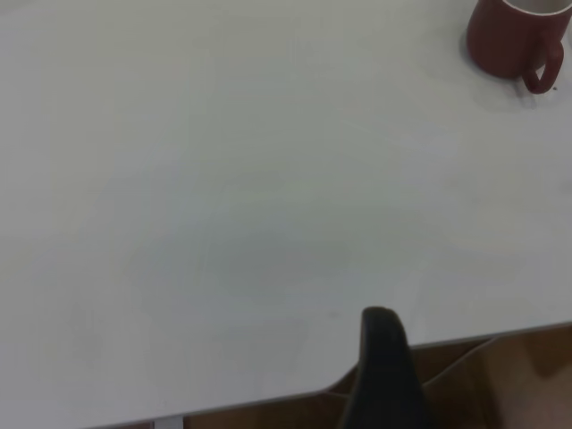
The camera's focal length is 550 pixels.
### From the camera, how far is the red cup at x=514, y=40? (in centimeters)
54.3

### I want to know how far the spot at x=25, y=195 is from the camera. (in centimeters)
53.7

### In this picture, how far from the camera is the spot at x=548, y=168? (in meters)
0.550

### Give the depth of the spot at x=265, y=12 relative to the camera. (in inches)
25.1

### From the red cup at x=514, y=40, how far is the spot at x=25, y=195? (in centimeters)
50.1

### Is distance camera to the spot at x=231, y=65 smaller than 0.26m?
No

